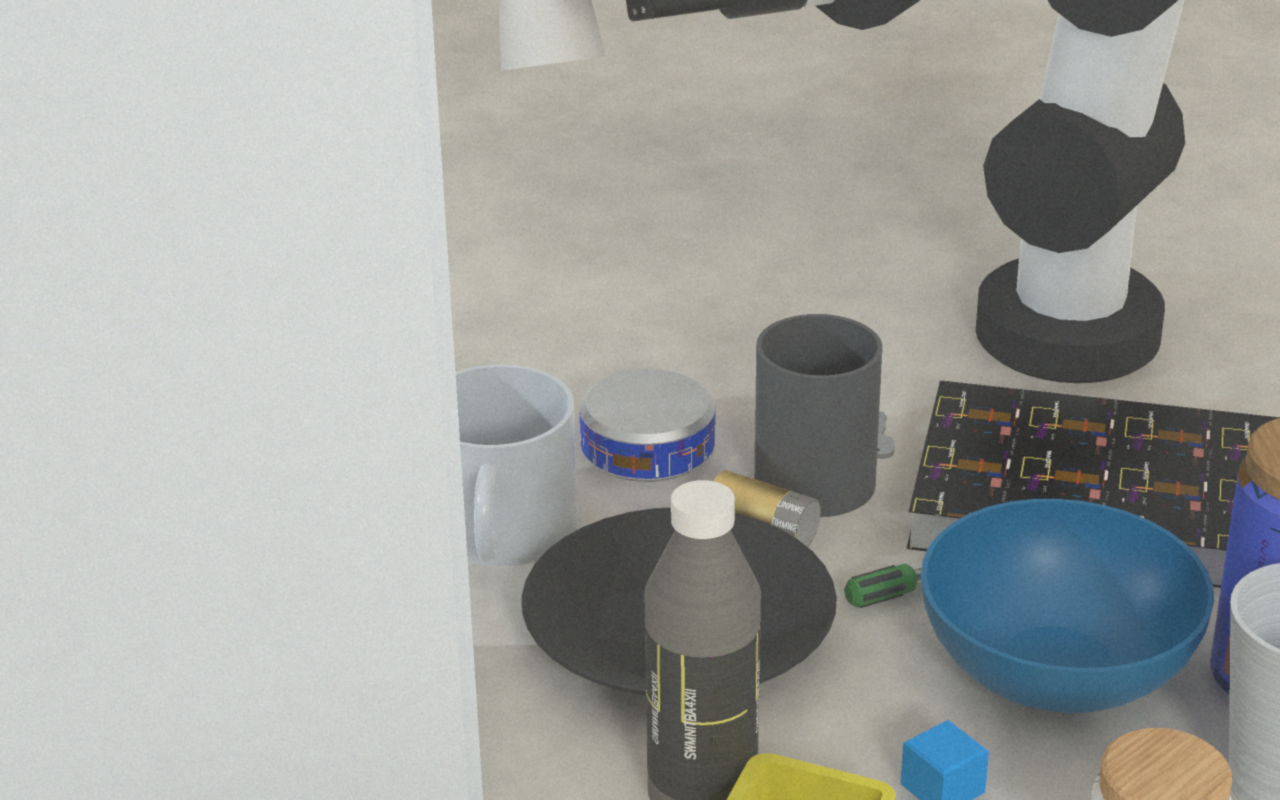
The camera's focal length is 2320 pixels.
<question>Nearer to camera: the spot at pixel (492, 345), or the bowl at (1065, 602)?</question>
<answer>Pretty sure it's the bowl at (1065, 602).</answer>
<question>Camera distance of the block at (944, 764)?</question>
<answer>The camera is 1.16 meters from the block at (944, 764).</answer>
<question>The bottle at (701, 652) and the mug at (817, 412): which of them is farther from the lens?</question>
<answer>The mug is the more distant one.</answer>
